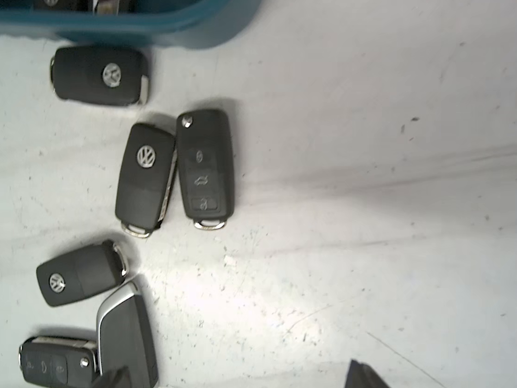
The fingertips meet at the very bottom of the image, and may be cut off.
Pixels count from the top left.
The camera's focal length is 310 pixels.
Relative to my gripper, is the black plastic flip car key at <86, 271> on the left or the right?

Left

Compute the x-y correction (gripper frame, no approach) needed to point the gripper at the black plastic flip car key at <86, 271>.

Left by 107 millimeters, then down by 45 millimeters

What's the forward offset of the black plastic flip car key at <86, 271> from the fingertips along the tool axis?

110 millimeters

